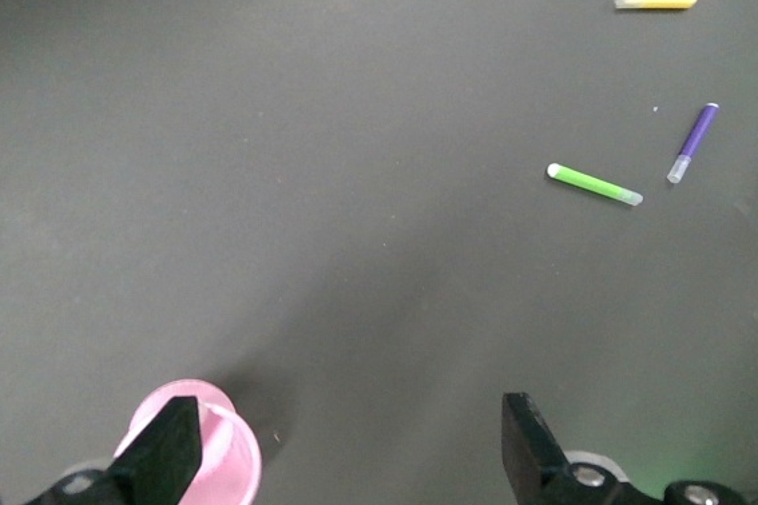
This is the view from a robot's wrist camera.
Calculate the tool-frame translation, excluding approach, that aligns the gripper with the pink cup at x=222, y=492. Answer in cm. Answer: left by 10.3 centimetres and down by 13.6 centimetres
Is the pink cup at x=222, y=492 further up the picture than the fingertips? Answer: no
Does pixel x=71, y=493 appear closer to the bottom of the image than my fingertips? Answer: yes
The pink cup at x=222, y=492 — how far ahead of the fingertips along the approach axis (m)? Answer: ~0.183 metres
